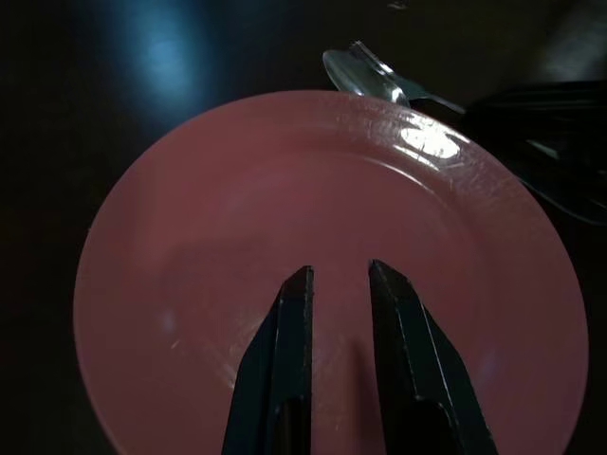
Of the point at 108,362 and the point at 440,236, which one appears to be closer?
the point at 108,362

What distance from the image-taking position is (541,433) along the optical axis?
127mm

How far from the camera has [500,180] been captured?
195 mm

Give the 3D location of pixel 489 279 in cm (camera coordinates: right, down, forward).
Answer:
(8.4, 2.4, 17.5)

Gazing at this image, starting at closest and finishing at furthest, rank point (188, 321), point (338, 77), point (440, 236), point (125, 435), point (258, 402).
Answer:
point (258, 402) < point (125, 435) < point (188, 321) < point (440, 236) < point (338, 77)

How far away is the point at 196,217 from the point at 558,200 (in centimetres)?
19.3

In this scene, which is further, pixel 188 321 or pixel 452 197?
pixel 452 197

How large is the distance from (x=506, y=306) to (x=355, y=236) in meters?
0.073

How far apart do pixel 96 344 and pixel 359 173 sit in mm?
146

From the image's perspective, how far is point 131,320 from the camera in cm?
14.0

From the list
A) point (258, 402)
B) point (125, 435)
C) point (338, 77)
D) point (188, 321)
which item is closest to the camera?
point (258, 402)

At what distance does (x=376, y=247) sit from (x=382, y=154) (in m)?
0.060

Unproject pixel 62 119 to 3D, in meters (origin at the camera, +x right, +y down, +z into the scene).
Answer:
(-0.141, -0.062, 0.220)

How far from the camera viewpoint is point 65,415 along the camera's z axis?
13.2cm

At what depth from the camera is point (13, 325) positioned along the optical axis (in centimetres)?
14.8

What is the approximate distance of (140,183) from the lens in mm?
173

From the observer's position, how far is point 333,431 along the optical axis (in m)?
0.128

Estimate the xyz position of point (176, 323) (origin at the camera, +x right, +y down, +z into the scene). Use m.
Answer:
(-0.050, 0.038, 0.148)

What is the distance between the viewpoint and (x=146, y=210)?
0.549 ft

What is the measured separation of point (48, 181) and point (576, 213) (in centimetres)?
27.9

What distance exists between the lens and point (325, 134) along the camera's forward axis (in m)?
0.214

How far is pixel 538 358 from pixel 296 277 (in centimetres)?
10.9
